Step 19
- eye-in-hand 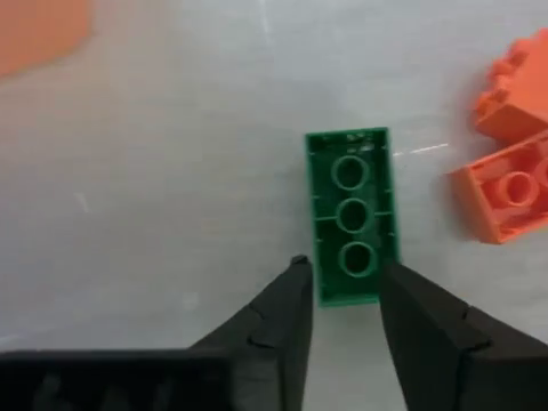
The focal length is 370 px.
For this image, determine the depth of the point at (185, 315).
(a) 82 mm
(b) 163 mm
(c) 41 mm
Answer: (b) 163 mm
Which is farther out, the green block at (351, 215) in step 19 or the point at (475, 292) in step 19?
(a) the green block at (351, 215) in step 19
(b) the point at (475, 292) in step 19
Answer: (b) the point at (475, 292) in step 19
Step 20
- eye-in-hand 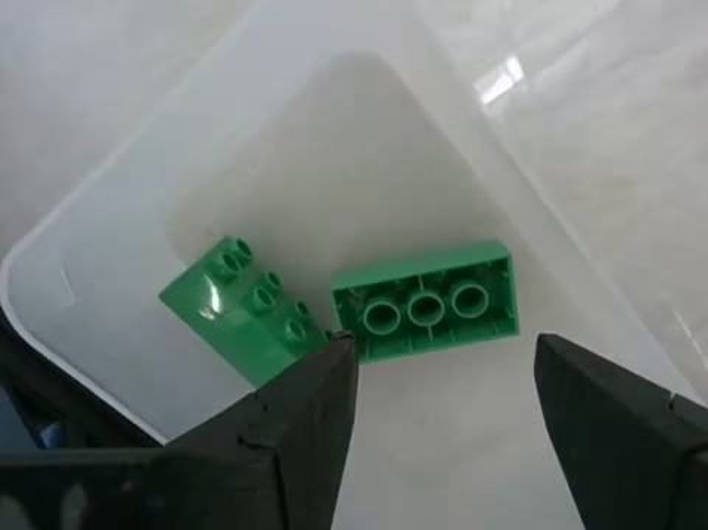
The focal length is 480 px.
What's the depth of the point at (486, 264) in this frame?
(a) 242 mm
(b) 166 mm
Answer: (b) 166 mm
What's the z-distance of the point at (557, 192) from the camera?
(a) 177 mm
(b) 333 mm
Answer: (a) 177 mm
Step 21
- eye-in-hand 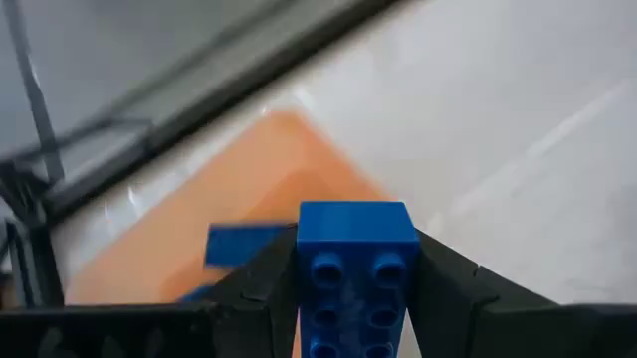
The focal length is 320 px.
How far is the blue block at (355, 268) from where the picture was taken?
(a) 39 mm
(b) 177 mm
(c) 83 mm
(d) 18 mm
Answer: (c) 83 mm
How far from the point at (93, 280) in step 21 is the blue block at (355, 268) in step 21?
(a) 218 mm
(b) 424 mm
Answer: (a) 218 mm
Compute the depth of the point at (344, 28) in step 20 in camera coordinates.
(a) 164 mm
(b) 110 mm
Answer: (a) 164 mm
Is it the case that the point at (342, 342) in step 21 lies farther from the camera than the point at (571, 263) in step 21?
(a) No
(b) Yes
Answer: (a) No
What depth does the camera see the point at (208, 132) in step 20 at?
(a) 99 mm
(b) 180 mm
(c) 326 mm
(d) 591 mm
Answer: (b) 180 mm
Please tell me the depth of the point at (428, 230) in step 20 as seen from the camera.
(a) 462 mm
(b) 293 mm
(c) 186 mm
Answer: (c) 186 mm
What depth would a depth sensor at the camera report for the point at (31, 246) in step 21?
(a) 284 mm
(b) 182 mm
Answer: (a) 284 mm
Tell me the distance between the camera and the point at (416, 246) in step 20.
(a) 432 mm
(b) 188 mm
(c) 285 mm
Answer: (b) 188 mm
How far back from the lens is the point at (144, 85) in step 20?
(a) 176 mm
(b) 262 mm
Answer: (a) 176 mm
